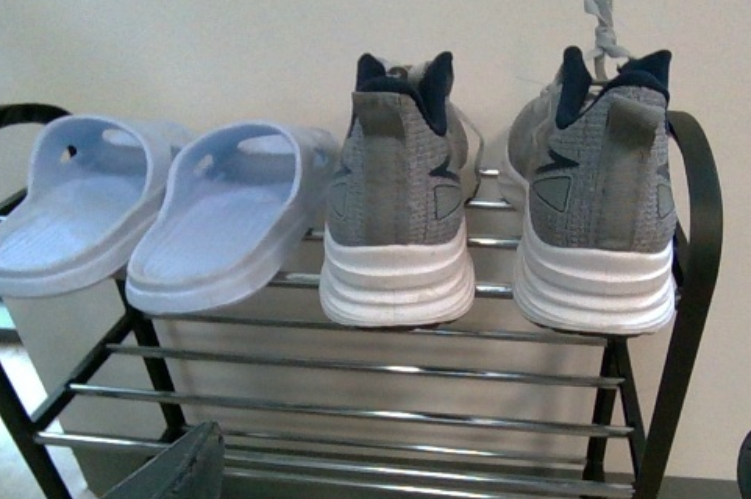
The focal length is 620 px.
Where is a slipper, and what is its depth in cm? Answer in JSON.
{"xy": [241, 164], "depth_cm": 41.2}
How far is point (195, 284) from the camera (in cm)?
32.6
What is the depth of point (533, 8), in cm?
46.0
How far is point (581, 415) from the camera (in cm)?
70.0
